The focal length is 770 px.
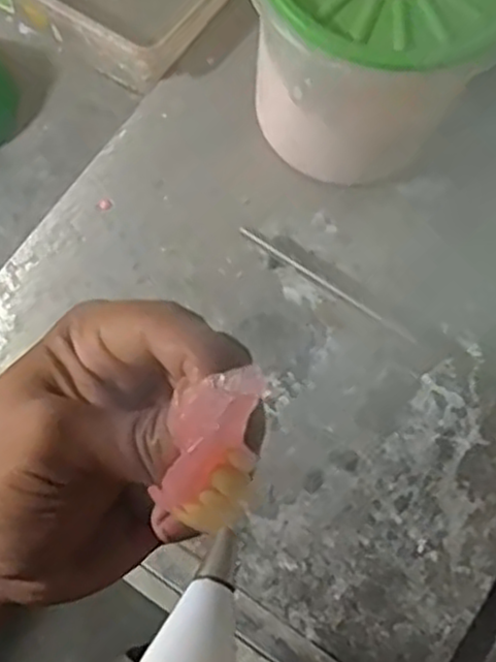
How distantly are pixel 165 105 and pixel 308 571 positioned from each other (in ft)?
1.23

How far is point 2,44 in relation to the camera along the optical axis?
2.117 ft

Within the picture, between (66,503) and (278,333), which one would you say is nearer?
(66,503)

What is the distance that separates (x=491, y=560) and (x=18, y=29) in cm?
56.9

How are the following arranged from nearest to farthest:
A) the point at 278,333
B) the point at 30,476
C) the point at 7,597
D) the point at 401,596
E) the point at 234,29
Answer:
the point at 30,476, the point at 7,597, the point at 401,596, the point at 278,333, the point at 234,29

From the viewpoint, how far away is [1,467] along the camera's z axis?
0.731 feet

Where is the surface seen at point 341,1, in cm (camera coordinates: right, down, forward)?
(5.5, -19.5, 46.6)

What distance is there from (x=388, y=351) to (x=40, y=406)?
0.38 meters

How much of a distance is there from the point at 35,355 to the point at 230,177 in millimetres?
382

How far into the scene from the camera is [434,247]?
0.58 m

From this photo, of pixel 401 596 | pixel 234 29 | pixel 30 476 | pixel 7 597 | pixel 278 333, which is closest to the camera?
pixel 30 476

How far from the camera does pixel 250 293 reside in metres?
0.58

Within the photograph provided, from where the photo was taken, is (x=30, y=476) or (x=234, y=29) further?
(x=234, y=29)

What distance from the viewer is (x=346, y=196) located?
0.60 metres

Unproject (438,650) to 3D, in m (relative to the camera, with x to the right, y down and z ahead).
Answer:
(0.126, 0.212, 0.511)

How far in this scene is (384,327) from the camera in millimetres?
577

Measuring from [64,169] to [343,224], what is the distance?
0.749 feet

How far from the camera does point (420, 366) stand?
56.9 cm

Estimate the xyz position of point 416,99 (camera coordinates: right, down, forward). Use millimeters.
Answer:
(121, -167, 571)

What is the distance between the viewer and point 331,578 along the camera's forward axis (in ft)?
1.70

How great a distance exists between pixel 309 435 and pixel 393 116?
0.795ft

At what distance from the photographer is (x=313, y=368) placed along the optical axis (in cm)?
56.6

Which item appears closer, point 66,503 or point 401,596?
point 66,503
